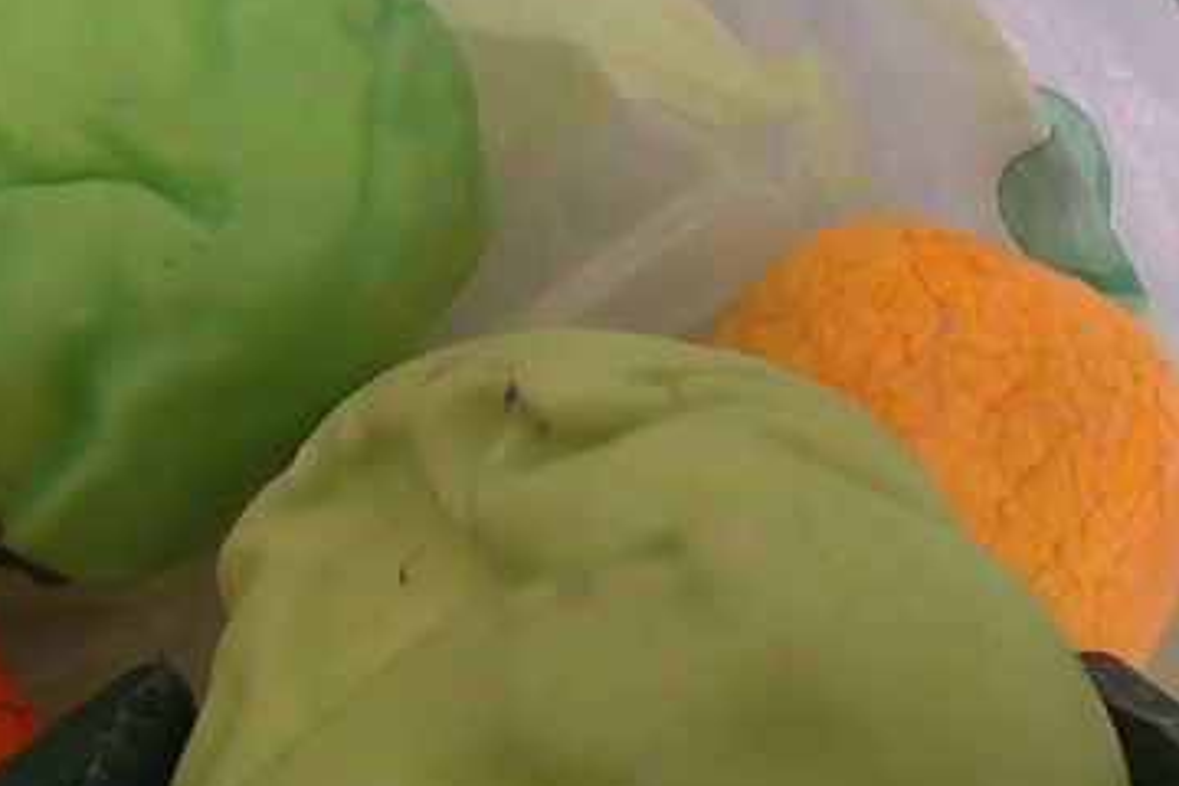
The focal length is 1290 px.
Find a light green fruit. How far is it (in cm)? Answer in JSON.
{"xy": [643, 741], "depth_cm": 6.8}
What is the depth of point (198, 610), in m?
0.151
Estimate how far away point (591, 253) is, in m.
0.189
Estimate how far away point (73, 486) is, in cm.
11.0
